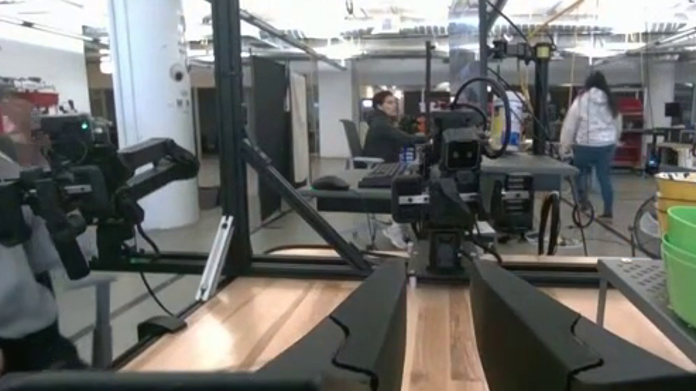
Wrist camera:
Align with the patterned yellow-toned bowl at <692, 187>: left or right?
Right, that's it.

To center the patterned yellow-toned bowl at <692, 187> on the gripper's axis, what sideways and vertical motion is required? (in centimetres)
Shift 22.8 centimetres to the right and 6.4 centimetres down.

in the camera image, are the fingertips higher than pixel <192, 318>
Yes.

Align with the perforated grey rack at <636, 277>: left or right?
Right, that's it.

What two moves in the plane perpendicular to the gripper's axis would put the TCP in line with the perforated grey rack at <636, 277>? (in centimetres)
Aligning the claw with the perforated grey rack at <636, 277> in the gripper frame takes 19.9 centimetres to the right and 14.8 centimetres down.

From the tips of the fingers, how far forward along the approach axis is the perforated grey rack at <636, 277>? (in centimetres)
Approximately 25.5 centimetres.

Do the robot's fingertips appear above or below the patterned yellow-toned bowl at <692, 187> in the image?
In the image, the robot's fingertips are below the patterned yellow-toned bowl at <692, 187>.

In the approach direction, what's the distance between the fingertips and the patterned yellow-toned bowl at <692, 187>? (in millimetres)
About 253 millimetres, forward only.

